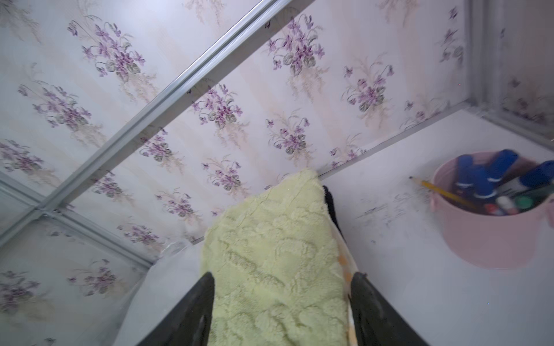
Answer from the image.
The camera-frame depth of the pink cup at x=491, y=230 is 21.1 centimetres.
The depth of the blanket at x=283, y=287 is 25.6 centimetres.
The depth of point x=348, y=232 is 39.9 centimetres.
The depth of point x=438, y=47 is 43.4 centimetres.
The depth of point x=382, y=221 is 37.7 centimetres.
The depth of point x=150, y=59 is 43.6 centimetres.
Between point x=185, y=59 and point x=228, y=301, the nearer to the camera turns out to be point x=228, y=301.
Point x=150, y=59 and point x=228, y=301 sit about 49.0 centimetres from each other.
